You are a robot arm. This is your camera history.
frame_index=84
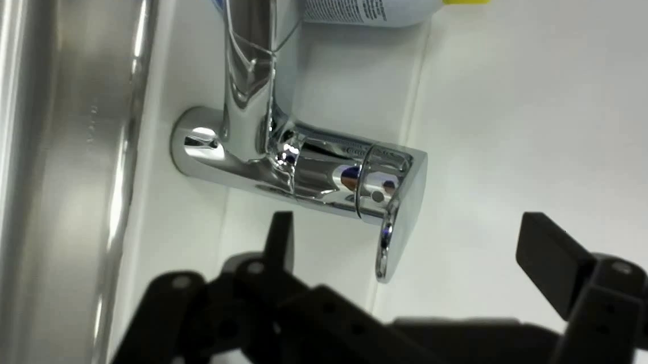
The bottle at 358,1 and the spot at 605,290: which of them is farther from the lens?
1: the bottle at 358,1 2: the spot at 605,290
1: the bottle at 358,1

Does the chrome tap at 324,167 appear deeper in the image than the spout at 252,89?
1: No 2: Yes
2: Yes

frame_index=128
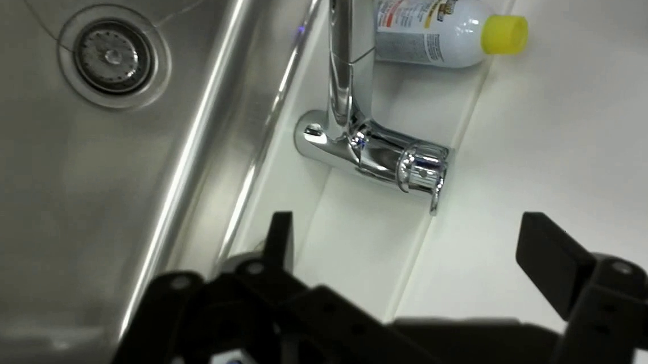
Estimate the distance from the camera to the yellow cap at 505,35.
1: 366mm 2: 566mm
1: 366mm

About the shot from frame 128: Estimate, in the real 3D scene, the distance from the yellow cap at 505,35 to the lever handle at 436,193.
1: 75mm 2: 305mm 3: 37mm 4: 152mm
4: 152mm

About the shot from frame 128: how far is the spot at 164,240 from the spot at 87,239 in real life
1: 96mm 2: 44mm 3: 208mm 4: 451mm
1: 96mm

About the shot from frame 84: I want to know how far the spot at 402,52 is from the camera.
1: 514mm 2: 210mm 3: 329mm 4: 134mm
3: 329mm

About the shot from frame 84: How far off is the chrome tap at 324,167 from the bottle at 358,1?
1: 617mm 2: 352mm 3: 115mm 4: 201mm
3: 115mm

